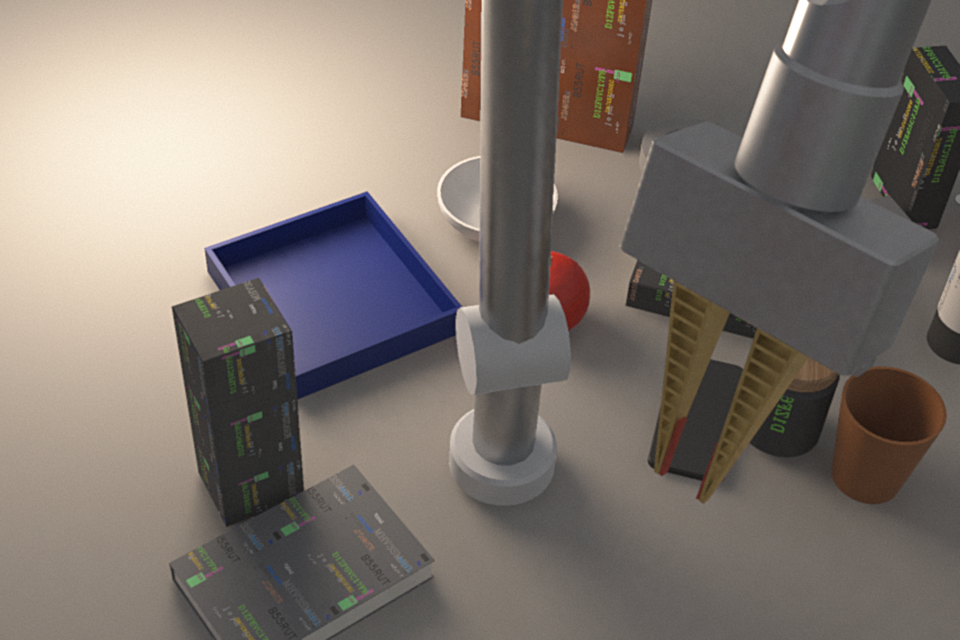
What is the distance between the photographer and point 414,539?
1153mm

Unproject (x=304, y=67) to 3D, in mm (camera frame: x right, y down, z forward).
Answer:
(-209, -301, 1651)

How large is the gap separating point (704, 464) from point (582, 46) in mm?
492

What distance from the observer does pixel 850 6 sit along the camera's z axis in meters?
0.60

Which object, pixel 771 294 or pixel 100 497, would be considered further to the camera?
pixel 100 497

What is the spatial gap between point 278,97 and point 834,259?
42.31 inches

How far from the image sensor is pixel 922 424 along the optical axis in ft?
3.98

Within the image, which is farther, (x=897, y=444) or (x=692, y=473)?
(x=692, y=473)

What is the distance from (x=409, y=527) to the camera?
3.911 ft

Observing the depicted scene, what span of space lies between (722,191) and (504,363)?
453 millimetres

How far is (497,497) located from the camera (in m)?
1.20

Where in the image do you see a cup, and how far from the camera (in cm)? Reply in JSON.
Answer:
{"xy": [890, 417], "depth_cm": 124.0}

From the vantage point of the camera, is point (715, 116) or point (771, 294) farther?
point (715, 116)

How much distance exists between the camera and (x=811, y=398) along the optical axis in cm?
120.1

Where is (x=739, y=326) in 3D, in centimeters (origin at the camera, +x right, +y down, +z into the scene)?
(25.5, 0.6, 136.3)

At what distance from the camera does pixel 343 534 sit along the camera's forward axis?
1.15 m

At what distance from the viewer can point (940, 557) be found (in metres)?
1.20

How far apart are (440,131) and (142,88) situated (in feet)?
1.16

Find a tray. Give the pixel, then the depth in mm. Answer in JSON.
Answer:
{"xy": [341, 288], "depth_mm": 1388}
